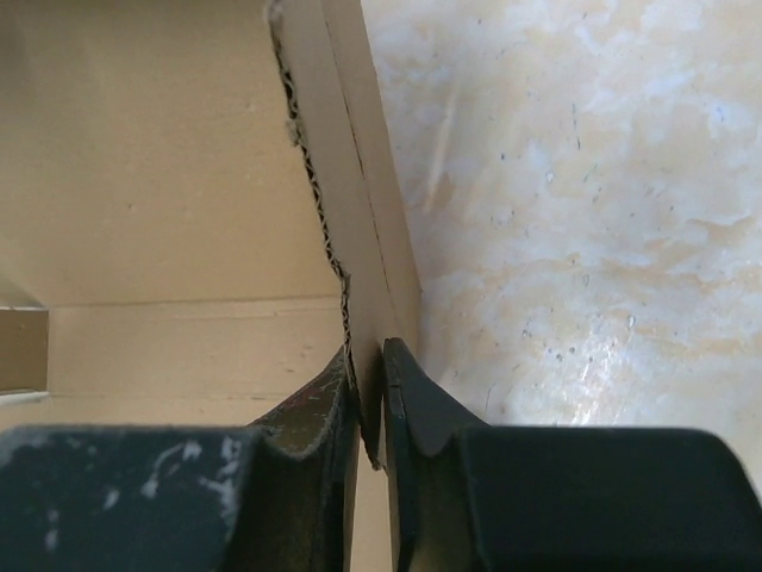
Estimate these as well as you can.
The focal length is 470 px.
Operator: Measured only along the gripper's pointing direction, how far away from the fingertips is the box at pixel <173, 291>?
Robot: The along-axis distance from the fingertips to the box at pixel <173, 291> works out to 9.7 cm.
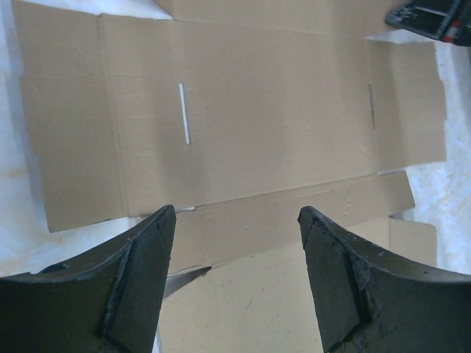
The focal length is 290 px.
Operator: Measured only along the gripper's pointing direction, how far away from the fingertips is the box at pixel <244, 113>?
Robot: The along-axis distance from the fingertips to the box at pixel <244, 113> works out to 16.6 cm.
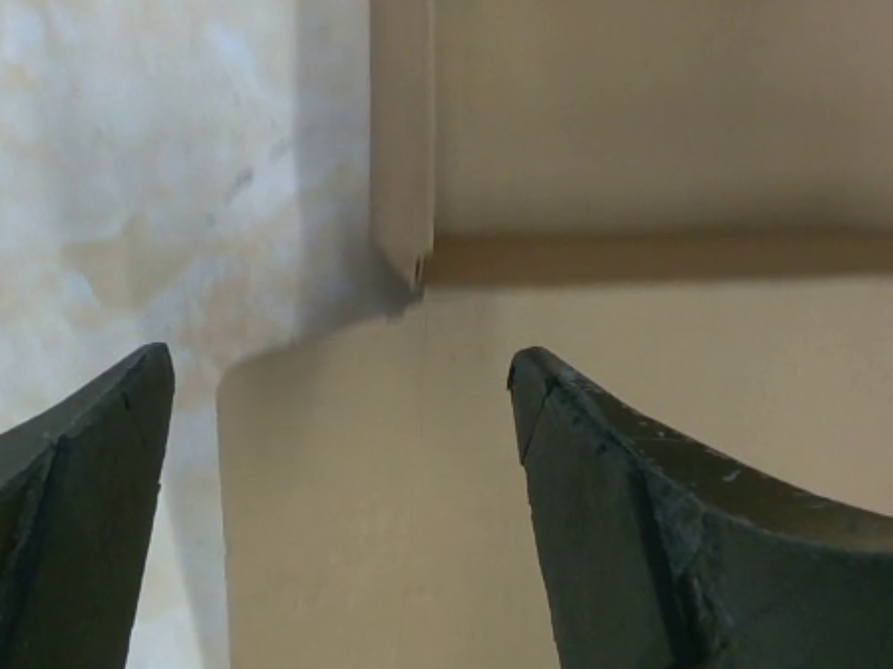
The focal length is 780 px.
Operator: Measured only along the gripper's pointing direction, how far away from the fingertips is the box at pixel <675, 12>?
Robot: The along-axis distance from the fingertips to the box at pixel <675, 12> works out to 16.2 cm.
